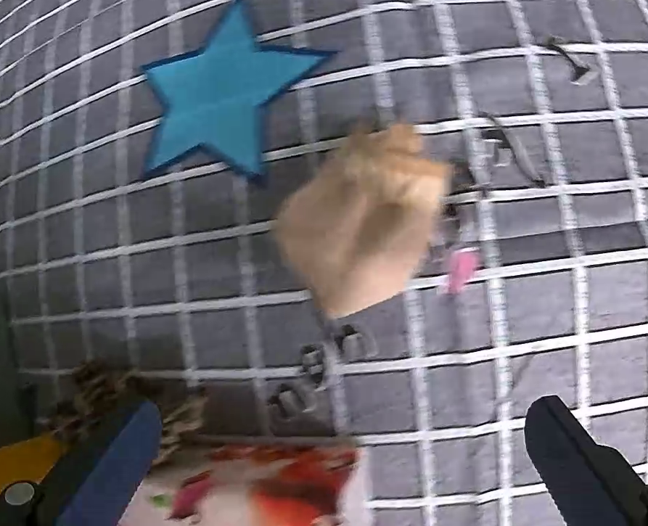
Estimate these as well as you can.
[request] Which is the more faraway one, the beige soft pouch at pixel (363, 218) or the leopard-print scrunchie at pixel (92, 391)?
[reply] the leopard-print scrunchie
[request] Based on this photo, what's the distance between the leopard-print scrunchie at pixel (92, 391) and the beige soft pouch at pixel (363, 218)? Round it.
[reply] 17 centimeters
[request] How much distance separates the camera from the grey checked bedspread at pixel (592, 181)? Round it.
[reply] 19 centimeters
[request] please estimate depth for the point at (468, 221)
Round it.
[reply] 21 centimeters
